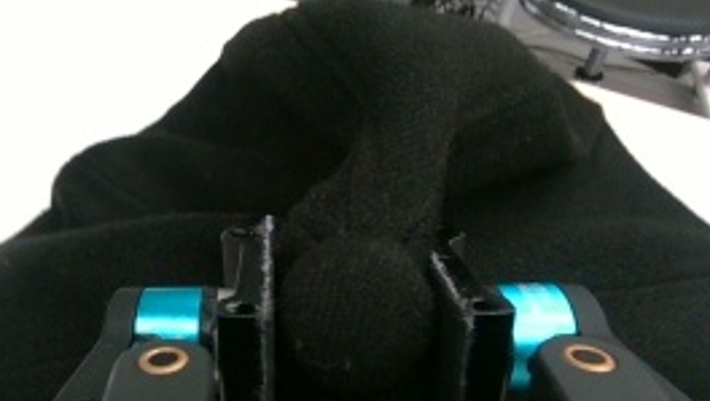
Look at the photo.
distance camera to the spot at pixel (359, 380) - 0.084 m
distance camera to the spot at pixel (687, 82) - 1.834 m
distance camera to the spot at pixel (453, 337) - 0.083 m
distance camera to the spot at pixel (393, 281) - 0.088 m
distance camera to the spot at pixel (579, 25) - 0.912 m
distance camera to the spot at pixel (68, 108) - 0.280 m
